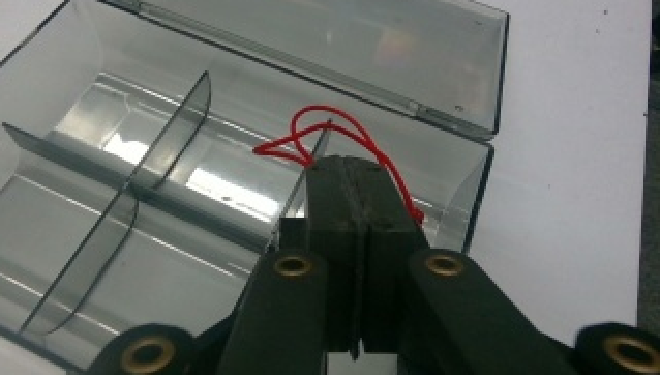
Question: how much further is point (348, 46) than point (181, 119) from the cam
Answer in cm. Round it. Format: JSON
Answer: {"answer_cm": 6}

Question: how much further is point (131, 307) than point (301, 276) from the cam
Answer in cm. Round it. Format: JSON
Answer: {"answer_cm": 10}

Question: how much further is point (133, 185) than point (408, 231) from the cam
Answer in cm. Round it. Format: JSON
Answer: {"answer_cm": 9}

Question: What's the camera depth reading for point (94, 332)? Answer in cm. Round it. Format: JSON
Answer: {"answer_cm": 16}

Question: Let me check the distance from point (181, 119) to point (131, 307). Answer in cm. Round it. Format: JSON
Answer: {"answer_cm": 8}

